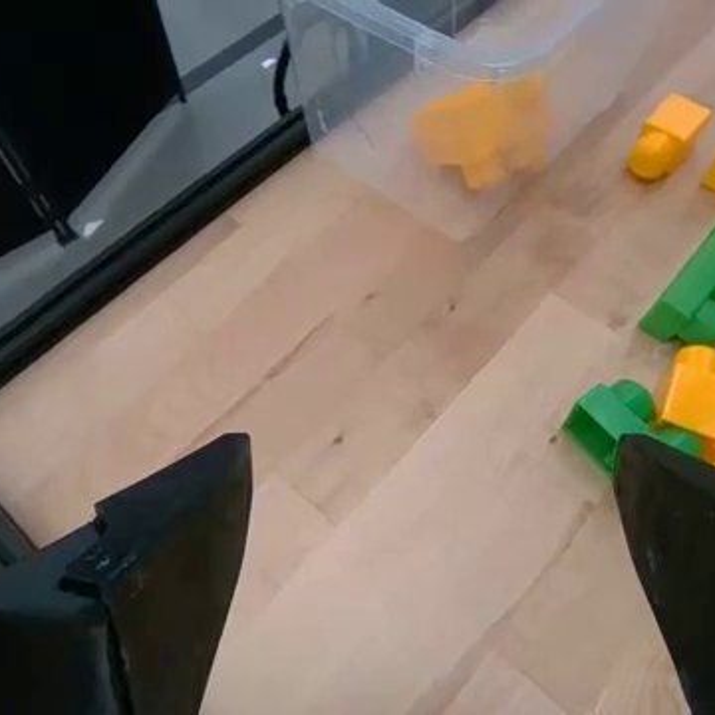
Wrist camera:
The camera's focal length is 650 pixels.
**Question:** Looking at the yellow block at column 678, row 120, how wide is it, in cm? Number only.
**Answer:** 3.4

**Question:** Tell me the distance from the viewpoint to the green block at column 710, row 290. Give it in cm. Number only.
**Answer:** 35.8

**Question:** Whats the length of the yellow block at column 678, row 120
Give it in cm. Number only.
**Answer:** 6.2

